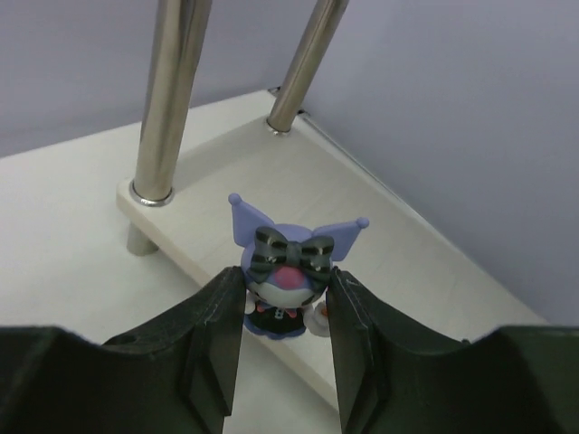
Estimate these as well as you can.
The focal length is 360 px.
How much distance separates the camera from point column 279, row 214, in cm? -> Depth: 28.8 centimeters.
How much distance separates the camera from point column 355, row 246, in cm? -> Depth: 29.8 centimeters.
How much distance separates the camera from point column 509, row 306, in cm? -> Depth: 32.7 centimeters.
How much distance separates the camera from point column 363, row 155, in cm? -> Depth: 56.1 centimeters.
How much distance separates the camera from point column 372, row 84, in cm? -> Depth: 50.9 centimeters.
